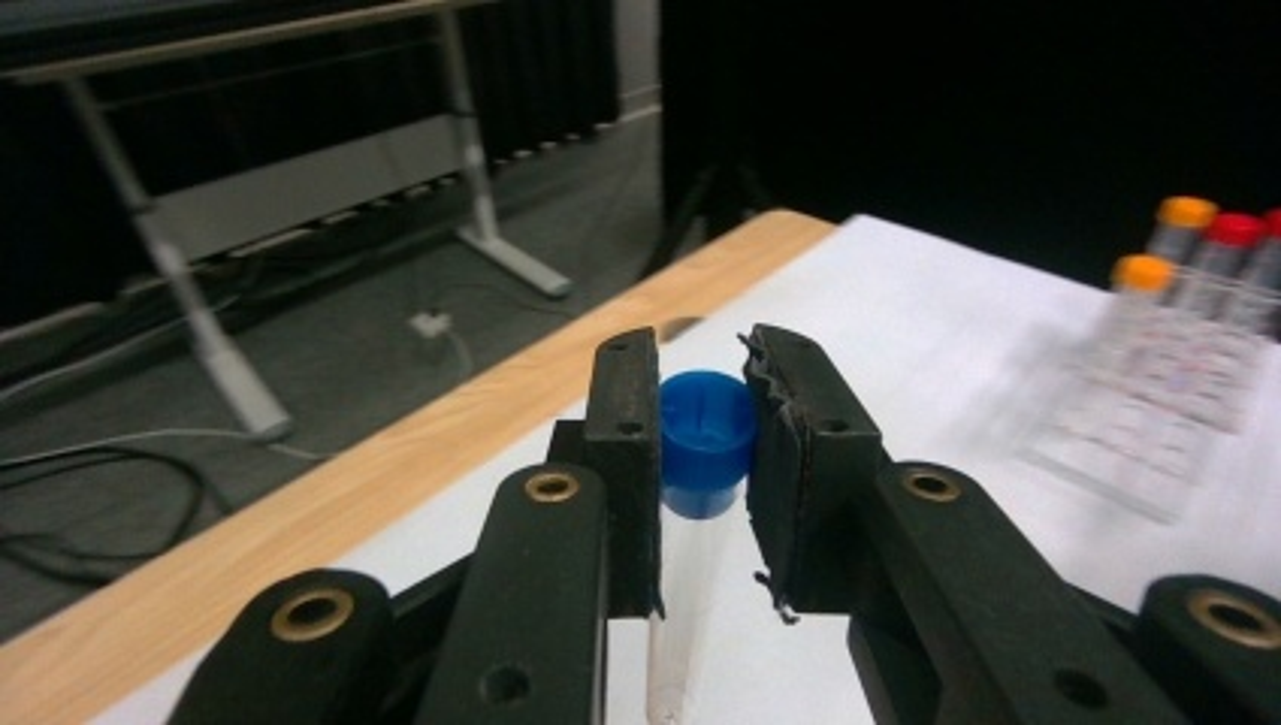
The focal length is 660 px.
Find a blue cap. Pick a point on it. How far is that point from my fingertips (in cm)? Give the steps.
Where the fingertips would meet: at (700, 401), depth ≈ 11.2 cm
Blue cap: at (705, 400), depth ≈ 9.1 cm
Forward = object depth - fingertip depth = 9.1 - 11.2 = -2.1 cm
Right of the fingertips ≈ -0.1 cm
Down from the fingertips ≈ -0.1 cm
Distance = √(forward² + right² + down²) = √((-2.1)² + (-0.1)² + (-0.1)²) = 2.1 cm
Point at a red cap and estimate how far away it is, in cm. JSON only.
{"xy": [1240, 228], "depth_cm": 35.6}
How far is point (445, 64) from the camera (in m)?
1.566
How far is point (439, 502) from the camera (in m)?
0.384
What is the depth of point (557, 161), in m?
2.412
